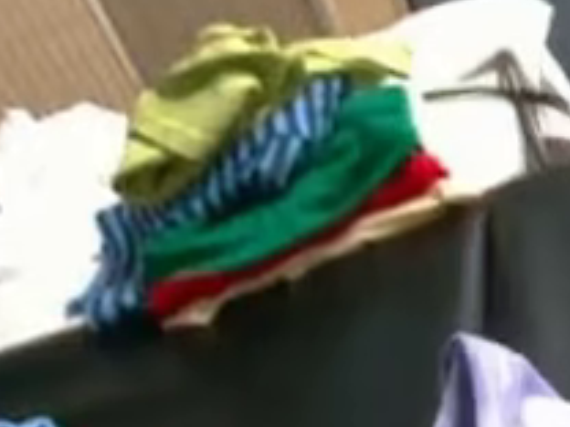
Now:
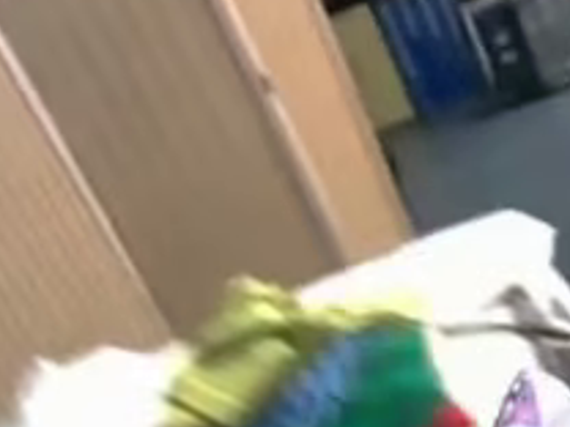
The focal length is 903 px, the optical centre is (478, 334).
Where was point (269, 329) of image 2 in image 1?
[234, 60]
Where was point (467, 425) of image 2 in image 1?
[441, 175]
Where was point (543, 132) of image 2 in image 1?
out of view
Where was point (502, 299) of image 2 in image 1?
[491, 64]
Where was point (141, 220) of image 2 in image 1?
out of view
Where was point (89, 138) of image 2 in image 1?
out of view
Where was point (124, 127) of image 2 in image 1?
out of view
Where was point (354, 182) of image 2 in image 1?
out of view
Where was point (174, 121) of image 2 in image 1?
out of view
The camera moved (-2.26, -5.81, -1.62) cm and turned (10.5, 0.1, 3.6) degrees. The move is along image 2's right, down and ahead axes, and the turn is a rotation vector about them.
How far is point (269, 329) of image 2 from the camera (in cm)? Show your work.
Match in image 1: (234, 60)
Lens distortion: small
Without the rotation = (234, 60) rotated by (-10.5, -0.1, -3.6) degrees = (230, 248)
Shift in y = 248 - 329 = -81 px
Pixels from centre = 248 - 334 = -86 px
Depth = (focal length · move down - pixels from centre · move ahead) / shift = (903 · (-5.81) - (-86) · (-1.62)) / (-81) = (-5246.43 - 139.32) / (-81) = -5385.75 / (-81) = 66.5 cm
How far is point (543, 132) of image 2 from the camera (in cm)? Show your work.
Match in image 1: out of view, so can't triangulate
Depth ≈ 515.5 cm
